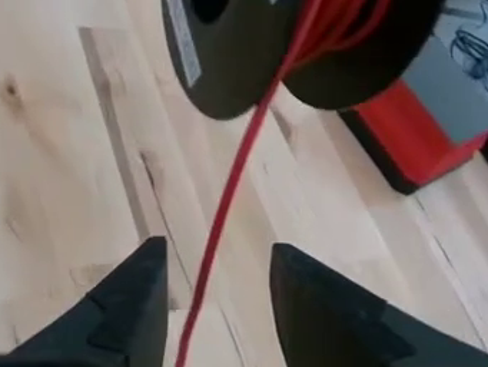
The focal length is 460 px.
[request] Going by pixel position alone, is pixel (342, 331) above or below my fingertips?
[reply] Below
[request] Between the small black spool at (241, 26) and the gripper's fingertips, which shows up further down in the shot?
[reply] The gripper's fingertips
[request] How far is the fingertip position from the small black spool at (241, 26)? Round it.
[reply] Approximately 5 centimeters
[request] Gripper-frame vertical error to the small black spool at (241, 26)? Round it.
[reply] 5 centimeters up
